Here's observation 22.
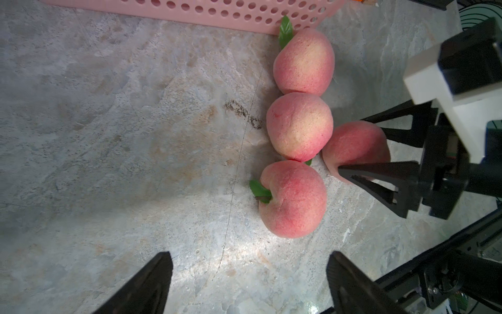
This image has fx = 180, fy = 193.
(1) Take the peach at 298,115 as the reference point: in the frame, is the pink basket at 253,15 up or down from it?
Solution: up
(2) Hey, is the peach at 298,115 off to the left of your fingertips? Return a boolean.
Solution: false
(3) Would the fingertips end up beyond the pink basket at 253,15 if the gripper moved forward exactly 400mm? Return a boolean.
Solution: true
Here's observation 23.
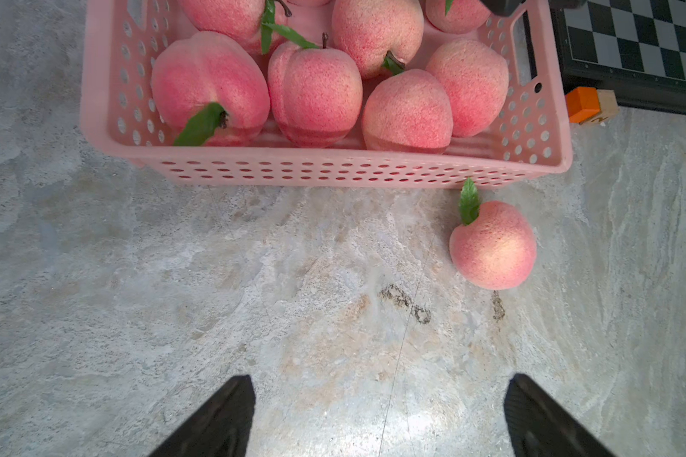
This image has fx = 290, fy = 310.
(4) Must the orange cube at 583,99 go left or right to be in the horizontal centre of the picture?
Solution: left
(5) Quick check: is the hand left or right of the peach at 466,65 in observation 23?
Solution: left
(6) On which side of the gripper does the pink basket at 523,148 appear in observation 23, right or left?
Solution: right
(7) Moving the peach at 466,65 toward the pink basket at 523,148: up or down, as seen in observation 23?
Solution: down
